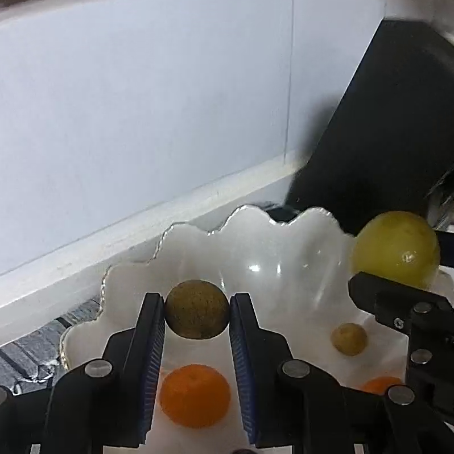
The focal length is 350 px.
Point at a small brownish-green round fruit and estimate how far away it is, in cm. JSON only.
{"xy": [198, 310], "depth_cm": 11.3}
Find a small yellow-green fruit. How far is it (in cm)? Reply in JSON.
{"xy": [350, 338], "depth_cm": 23.6}
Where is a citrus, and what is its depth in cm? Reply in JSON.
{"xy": [397, 249], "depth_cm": 14.0}
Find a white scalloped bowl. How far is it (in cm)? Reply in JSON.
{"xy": [258, 238], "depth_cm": 29.1}
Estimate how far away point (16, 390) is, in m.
0.233
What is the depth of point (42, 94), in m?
0.209
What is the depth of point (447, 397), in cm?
7.1
